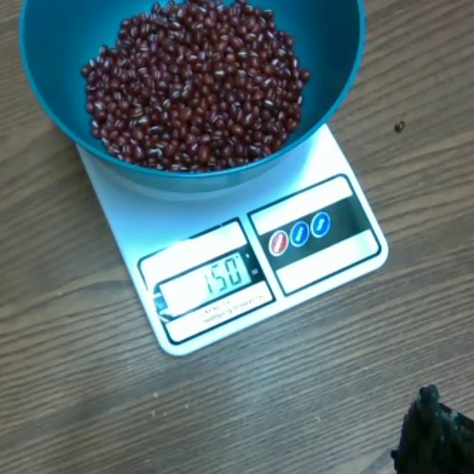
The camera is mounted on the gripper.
sideways offset the blue bowl at (x=66, y=27) vs gripper
(Unit: inches) A rough figure will do. Answer in a sentence.
Relative to the jaws, the side-to-side position of the blue bowl at (x=66, y=27) is 3 inches to the left.
I need to know whether the display at (x=218, y=278) is less than 10 inches from the hand's fingertips.
yes
To grab the small white digital scale at (x=239, y=249), do I steer left or right? Answer in a sentence.
With respect to the fingers, the small white digital scale at (x=239, y=249) is located on the right.
how far is the small white digital scale at (x=239, y=249) in front of gripper along the direction its pointing
(Unit: inches) A rough figure will do. Answer in a sentence.
Looking down the gripper's axis, the fingertips are behind the small white digital scale at (x=239, y=249) by 7 inches.
Along the viewing direction, how far away is the blue bowl at (x=66, y=27), in inches? A rough figure will do. Answer in a sentence.
The distance between the lens and the blue bowl at (x=66, y=27) is 10 inches.
The blue bowl at (x=66, y=27) relative to the end effector axis, up/down, as seen from the wrist camera, in inches? A rough figure will do. Answer in a sentence.
The vertical component of the blue bowl at (x=66, y=27)'s offset from the gripper axis, in the wrist image, is 3 inches up.
